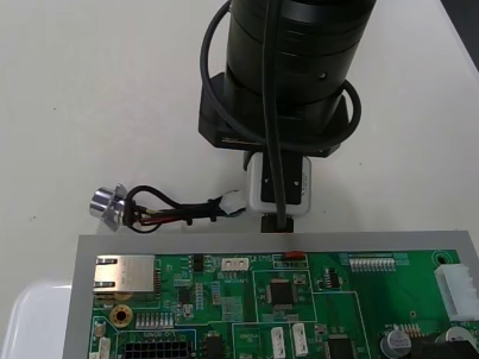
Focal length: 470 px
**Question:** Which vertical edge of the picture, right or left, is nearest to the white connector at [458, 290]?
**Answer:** right

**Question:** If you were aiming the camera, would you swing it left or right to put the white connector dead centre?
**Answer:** right

